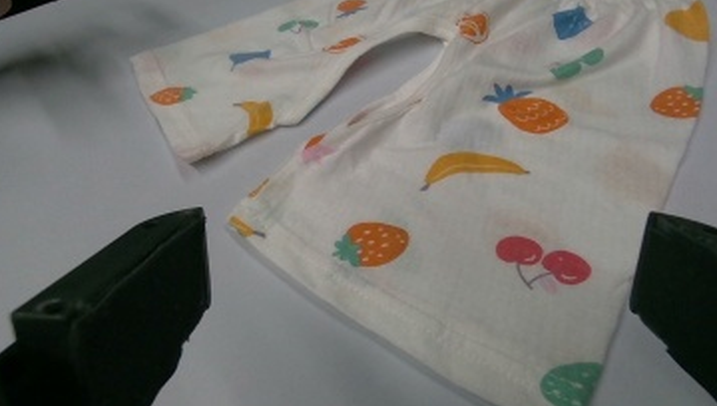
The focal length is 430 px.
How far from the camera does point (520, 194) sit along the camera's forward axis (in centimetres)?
18.0

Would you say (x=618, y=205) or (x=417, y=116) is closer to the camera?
(x=618, y=205)

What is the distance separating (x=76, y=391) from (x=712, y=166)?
0.721ft

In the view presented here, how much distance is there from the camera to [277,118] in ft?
0.799

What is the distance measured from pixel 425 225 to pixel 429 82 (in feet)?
0.317

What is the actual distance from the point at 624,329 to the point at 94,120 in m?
0.314

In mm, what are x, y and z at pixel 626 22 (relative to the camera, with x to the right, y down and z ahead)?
(158, -106, 243)

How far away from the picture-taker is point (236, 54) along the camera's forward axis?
11.95 inches

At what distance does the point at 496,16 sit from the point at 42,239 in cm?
27.9

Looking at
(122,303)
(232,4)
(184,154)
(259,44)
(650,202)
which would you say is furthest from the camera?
(232,4)

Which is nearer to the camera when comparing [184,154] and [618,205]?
[618,205]

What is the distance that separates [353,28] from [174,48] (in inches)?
5.52

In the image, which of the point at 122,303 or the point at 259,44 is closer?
the point at 122,303

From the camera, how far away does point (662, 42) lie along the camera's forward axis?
227 millimetres

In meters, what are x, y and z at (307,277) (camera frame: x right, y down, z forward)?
(-0.020, 0.029, 0.171)

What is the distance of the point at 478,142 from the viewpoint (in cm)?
20.3

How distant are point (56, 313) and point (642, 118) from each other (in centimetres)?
22.9

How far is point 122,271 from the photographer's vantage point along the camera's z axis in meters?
0.064

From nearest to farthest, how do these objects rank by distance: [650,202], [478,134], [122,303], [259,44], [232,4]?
1. [122,303]
2. [650,202]
3. [478,134]
4. [259,44]
5. [232,4]

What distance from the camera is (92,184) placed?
0.798 feet

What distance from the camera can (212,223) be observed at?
0.205 m

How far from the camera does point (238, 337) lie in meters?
0.163

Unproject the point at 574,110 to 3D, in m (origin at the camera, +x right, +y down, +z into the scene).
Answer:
(0.107, -0.046, 0.208)
